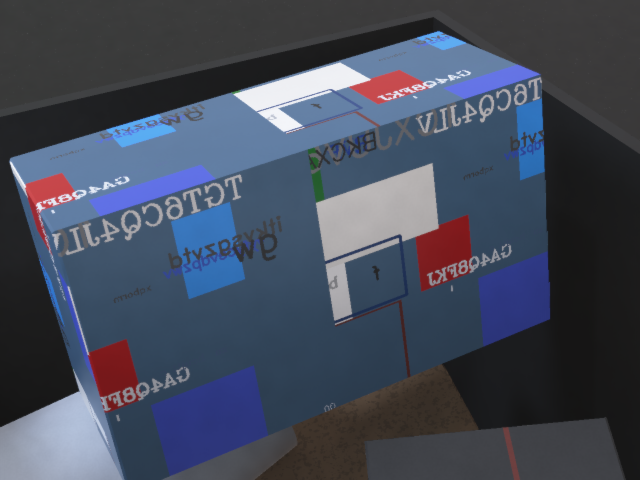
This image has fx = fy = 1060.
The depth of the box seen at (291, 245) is 13 inches.
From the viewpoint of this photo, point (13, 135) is 17 inches away.
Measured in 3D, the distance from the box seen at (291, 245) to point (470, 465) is 4 inches.
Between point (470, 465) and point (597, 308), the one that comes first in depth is point (470, 465).
